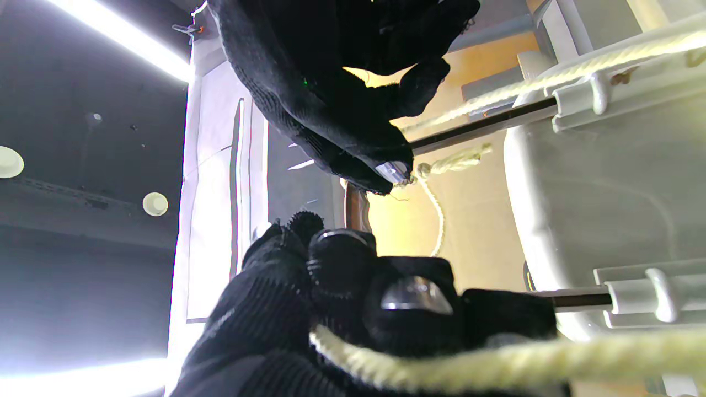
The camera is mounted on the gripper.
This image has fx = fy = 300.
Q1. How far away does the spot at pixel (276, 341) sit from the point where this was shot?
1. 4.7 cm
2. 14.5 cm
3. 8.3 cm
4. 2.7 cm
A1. 3.

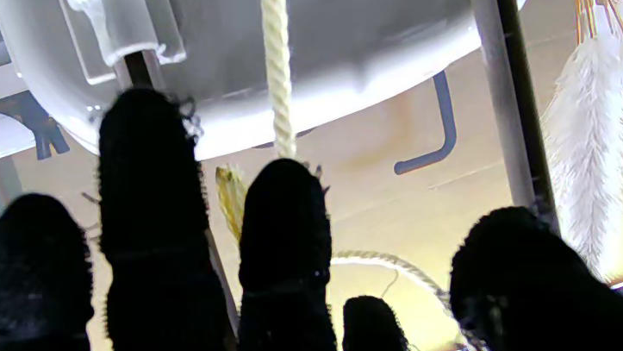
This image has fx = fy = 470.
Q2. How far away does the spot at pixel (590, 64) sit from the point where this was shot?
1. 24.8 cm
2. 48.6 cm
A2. 2.

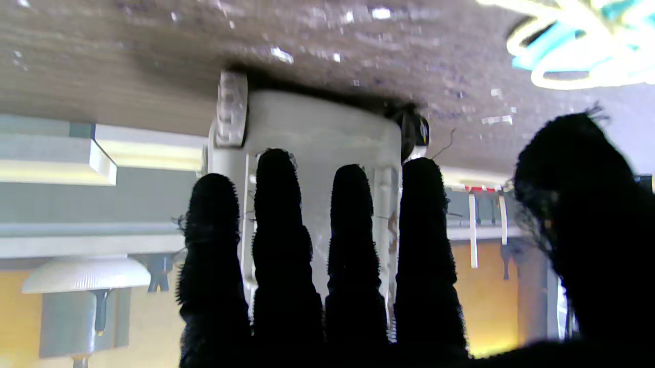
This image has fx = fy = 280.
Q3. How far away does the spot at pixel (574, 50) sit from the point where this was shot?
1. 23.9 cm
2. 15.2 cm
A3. 2.

